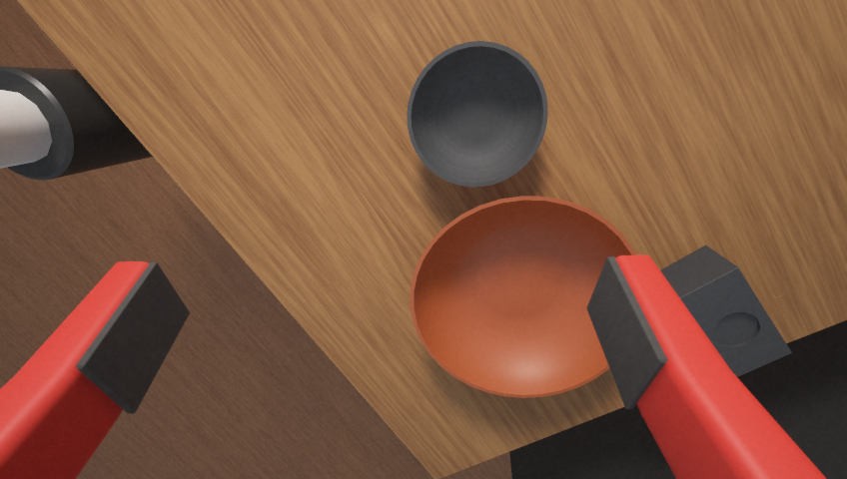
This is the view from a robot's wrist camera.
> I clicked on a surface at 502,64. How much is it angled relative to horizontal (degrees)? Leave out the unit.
55
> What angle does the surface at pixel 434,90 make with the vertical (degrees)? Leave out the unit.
43
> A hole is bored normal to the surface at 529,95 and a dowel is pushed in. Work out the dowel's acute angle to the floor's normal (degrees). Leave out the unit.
58
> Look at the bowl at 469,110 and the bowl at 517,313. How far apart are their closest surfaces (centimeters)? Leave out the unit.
1.2
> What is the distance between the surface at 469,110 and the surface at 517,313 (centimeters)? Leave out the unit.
17.7
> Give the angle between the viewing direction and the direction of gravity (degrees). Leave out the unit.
22
